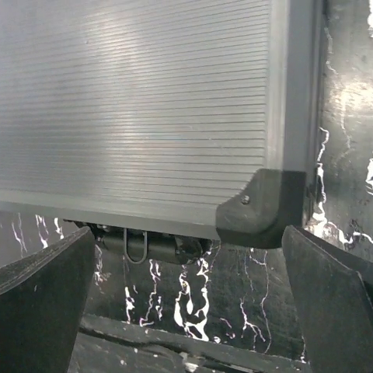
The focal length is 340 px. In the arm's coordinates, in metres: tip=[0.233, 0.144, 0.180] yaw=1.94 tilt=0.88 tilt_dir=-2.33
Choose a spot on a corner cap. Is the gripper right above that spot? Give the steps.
Corner cap: pixel (256, 206)
Going straight down, the gripper lands at: (235, 211)
Offset right in the picture ≈ 0.013 m
Offset up in the picture ≈ 0.005 m
Picture right, in the arm's axes = (cos(yaw), sin(yaw)) = (cos(1.94), sin(1.94)) = (-0.361, 0.933)
Picture up, in the arm's axes = (-sin(yaw), cos(yaw)) = (-0.933, -0.361)
Move = offset right × picture right + offset up × picture up = 0.013 × (-0.361, 0.933) + 0.005 × (-0.933, -0.361) = (-0.009, 0.010) m
New position = tip + move = (0.233, 0.144) + (-0.009, 0.010) = (0.224, 0.154) m
Distance to move = √((-0.009)² + 0.010²) = 0.013 m
Lined up (within 0.02 m)? 0.013 < 0.02, so yes
